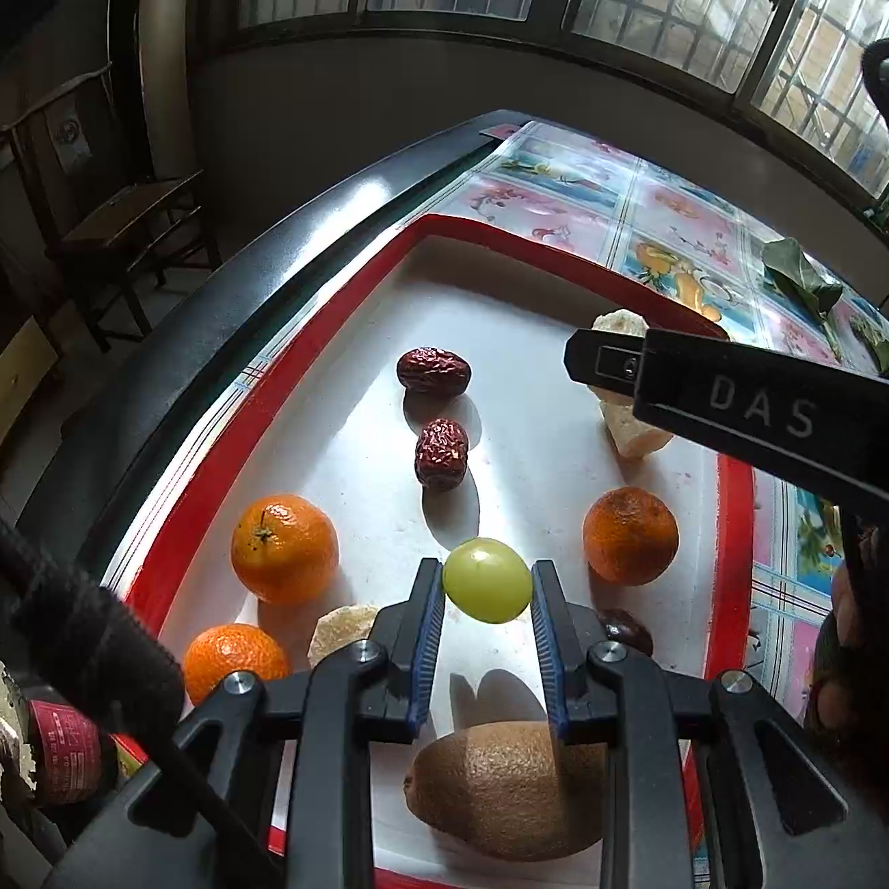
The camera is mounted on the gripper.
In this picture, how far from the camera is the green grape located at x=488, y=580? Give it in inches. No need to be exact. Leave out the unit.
4

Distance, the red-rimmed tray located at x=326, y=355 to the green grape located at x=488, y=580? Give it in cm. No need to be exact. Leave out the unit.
13

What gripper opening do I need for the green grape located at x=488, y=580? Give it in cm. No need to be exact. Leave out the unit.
3

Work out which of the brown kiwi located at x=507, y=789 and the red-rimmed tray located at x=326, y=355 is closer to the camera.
brown kiwi

